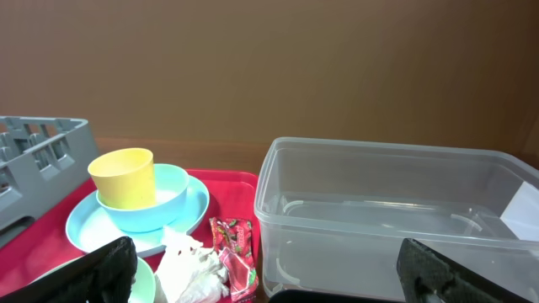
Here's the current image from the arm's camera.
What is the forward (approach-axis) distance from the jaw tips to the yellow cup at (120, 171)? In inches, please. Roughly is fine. 9
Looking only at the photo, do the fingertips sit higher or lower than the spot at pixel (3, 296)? higher
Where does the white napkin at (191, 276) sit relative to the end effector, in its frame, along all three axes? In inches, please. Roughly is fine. 3 to the left, 6 down and 5 forward
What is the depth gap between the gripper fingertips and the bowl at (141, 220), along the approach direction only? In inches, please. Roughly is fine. 8
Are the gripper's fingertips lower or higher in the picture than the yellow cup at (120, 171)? lower
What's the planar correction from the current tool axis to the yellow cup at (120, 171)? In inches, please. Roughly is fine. 7 to the left and 4 down
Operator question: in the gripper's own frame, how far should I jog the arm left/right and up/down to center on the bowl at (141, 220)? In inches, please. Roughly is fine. 6 to the left and 6 down
